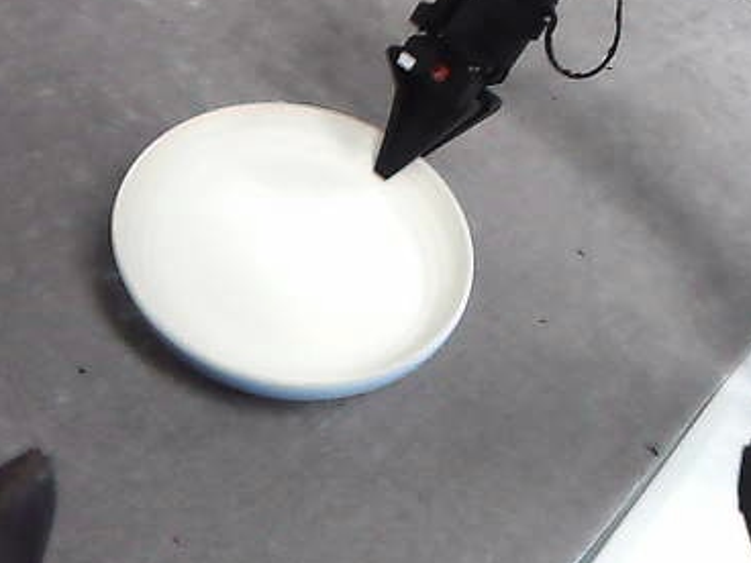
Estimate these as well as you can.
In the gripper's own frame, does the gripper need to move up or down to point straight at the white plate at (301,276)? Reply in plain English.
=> Go down.
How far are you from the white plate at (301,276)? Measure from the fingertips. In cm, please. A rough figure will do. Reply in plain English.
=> About 44 cm straight-line.
